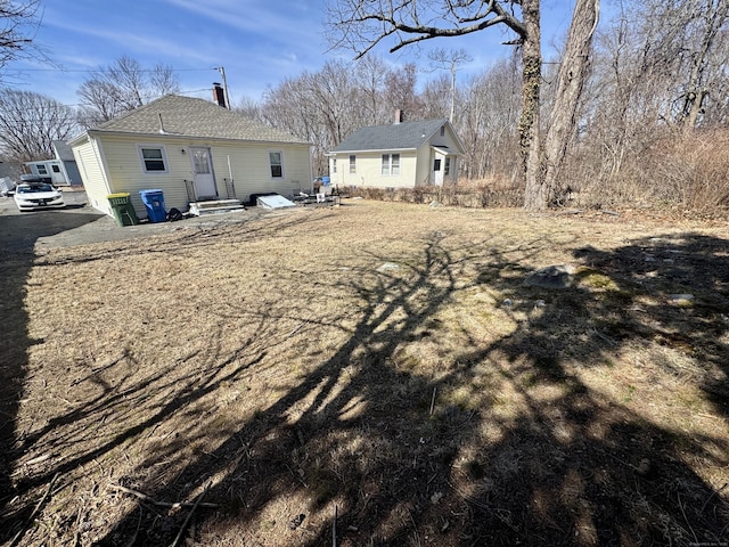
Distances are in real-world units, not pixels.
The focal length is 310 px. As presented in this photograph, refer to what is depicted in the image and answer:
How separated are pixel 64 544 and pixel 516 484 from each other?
7.95 feet

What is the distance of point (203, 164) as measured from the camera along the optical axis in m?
13.8

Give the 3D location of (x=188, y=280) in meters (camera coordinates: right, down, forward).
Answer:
(-2.99, 0.13, 5.24)

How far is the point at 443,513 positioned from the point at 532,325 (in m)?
2.27

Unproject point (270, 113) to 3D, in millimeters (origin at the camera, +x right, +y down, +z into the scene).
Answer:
(-13067, -22253, 42938)

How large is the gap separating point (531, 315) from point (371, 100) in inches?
1504

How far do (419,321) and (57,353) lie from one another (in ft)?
13.1

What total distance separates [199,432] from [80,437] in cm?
89

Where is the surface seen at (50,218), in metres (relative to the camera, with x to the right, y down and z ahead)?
(-13.15, -2.31, 12.94)

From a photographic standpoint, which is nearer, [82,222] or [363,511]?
[363,511]

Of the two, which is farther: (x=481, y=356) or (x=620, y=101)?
(x=620, y=101)

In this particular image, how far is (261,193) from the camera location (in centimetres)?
1555

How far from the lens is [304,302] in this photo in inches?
170

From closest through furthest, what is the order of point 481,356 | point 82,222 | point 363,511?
1. point 363,511
2. point 481,356
3. point 82,222

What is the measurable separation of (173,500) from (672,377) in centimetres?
352

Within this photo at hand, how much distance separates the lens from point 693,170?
24.6 feet

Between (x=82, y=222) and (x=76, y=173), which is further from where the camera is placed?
(x=76, y=173)

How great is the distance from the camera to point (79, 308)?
172 inches

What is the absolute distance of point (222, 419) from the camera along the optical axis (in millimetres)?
2396

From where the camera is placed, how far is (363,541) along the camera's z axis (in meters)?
1.54

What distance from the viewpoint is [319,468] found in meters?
1.95

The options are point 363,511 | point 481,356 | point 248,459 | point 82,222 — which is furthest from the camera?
point 82,222

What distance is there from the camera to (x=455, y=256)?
19.6ft
